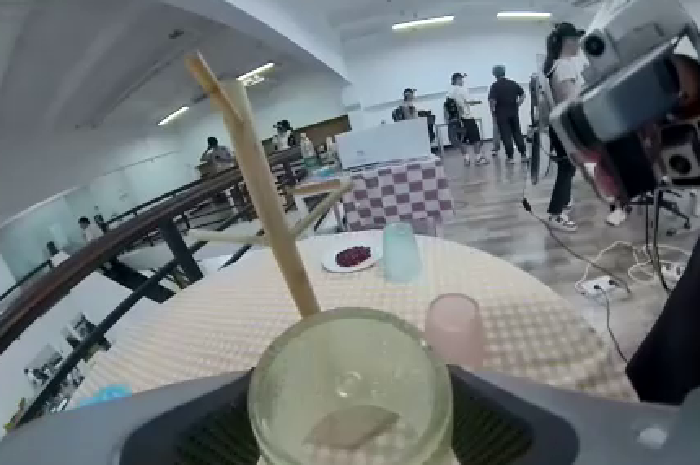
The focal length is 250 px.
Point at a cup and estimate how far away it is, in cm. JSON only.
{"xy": [401, 252], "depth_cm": 44.5}
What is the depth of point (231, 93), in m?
0.143
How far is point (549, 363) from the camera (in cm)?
24.6
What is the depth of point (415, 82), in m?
4.914
